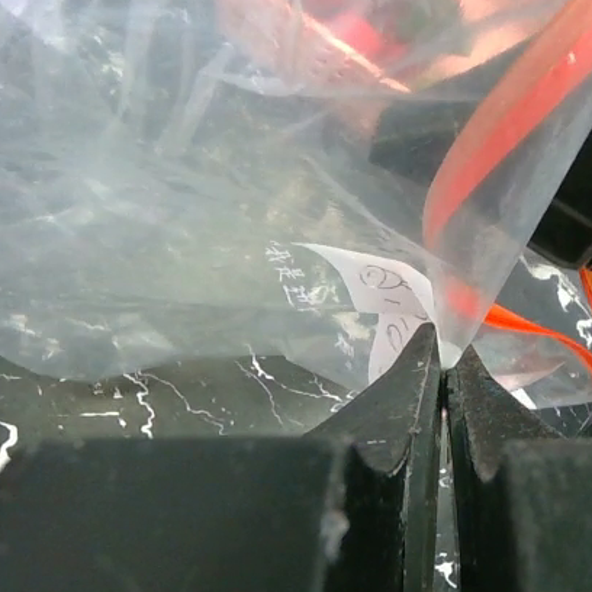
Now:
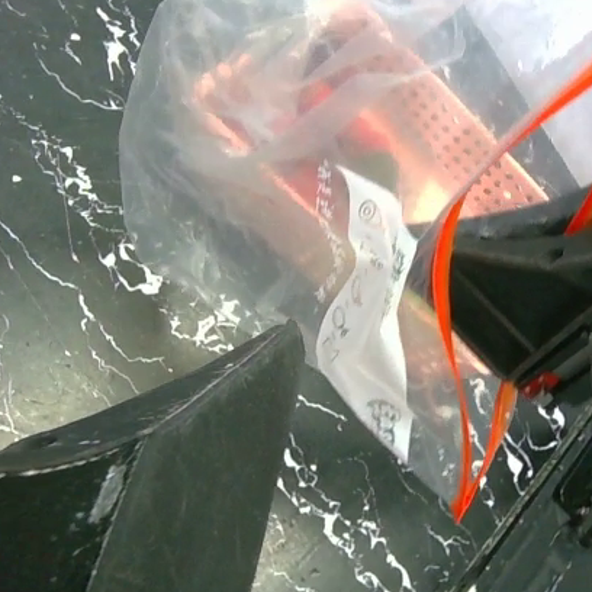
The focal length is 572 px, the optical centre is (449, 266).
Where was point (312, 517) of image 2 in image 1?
hidden
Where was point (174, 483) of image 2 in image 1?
on the gripper
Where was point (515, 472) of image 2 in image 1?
out of view
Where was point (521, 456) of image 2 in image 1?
out of view
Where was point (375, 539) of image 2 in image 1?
hidden
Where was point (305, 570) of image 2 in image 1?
hidden
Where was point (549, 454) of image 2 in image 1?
out of view
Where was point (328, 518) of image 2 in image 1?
hidden
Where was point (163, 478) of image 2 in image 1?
on the gripper
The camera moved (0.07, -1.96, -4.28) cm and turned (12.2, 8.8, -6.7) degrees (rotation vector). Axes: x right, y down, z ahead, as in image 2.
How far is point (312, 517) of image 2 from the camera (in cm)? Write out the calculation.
In image 1: hidden, so can't triangulate
Depth ~ 39.4 cm
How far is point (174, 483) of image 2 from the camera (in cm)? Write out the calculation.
In image 1: it moves with the camera, so can't triangulate
Depth ~ 8.2 cm
